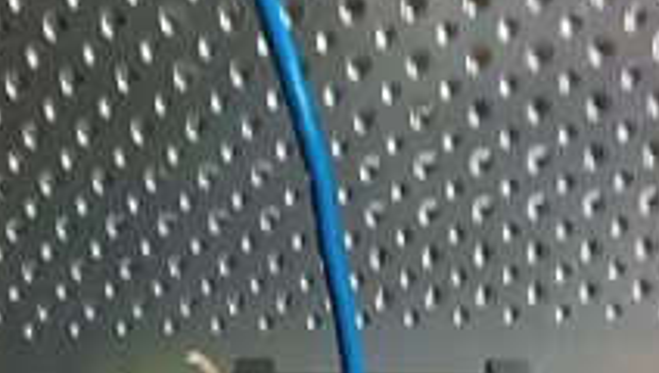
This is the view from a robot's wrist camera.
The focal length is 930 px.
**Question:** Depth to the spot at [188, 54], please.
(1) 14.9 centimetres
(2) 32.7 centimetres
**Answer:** 2

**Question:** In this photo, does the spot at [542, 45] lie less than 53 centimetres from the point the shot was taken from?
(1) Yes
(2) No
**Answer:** 1

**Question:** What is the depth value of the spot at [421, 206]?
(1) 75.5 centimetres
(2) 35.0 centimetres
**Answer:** 2

